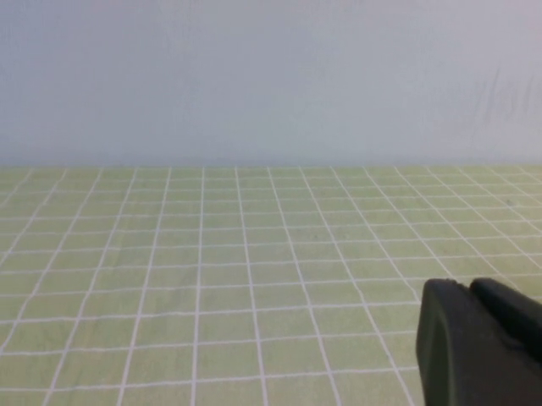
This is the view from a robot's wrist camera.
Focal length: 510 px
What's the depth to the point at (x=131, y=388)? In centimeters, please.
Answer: 37.1 centimeters
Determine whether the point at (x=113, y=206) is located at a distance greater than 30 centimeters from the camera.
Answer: Yes
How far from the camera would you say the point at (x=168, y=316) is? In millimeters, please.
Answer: 451 millimeters
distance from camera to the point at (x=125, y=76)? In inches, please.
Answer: 29.5 inches
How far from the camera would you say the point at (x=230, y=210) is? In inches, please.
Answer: 26.4 inches
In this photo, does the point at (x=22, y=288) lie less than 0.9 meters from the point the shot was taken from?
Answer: Yes
